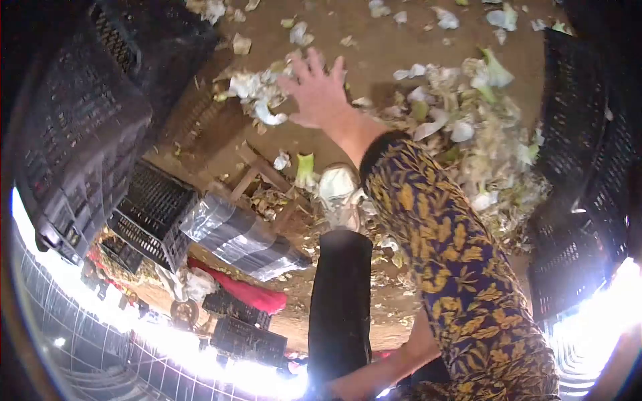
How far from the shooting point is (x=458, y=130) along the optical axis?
0.33m

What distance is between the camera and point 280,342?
110.8cm

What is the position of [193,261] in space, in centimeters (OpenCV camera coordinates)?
(-79.9, 28.5, 100.5)

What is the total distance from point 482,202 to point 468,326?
38.6 centimetres

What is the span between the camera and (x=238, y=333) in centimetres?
97.6

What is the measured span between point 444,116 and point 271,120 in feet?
1.23

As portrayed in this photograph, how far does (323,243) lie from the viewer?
0.48 m

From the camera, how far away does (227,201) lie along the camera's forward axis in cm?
35.6

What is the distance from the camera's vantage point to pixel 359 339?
30.1 centimetres

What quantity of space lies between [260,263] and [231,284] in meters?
0.87

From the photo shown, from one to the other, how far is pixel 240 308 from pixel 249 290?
0.435 feet

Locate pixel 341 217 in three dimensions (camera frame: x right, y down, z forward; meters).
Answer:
(0.032, 0.010, 0.509)

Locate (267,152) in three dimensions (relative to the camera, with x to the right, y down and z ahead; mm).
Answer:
(-154, -154, 489)

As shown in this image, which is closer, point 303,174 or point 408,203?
point 408,203

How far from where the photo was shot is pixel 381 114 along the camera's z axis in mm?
384

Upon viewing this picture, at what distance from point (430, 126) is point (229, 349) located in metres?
1.39

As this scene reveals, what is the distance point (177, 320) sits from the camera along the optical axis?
1.69m

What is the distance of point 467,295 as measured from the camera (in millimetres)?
111

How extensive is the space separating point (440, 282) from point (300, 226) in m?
0.58
